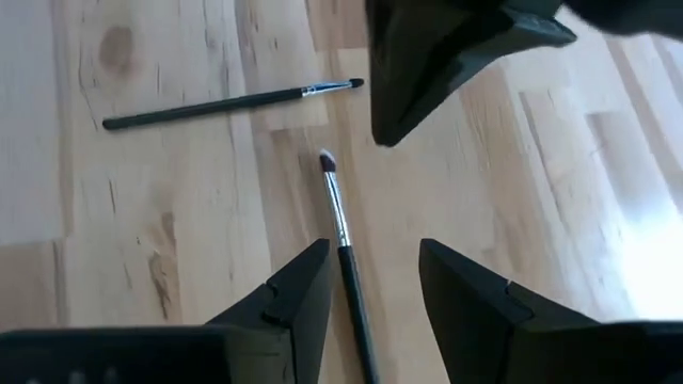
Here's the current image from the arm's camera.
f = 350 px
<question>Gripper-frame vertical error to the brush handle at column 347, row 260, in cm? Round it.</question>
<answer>It's 4 cm down in the gripper's frame.</answer>
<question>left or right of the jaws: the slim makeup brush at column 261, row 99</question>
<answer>Left, that's it.</answer>
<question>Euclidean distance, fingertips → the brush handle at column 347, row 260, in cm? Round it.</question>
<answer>7 cm, roughly.</answer>
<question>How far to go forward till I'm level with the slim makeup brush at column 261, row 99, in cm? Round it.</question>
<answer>Something like 10 cm.</answer>
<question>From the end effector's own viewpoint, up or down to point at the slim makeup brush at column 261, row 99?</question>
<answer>Move up in the image.</answer>
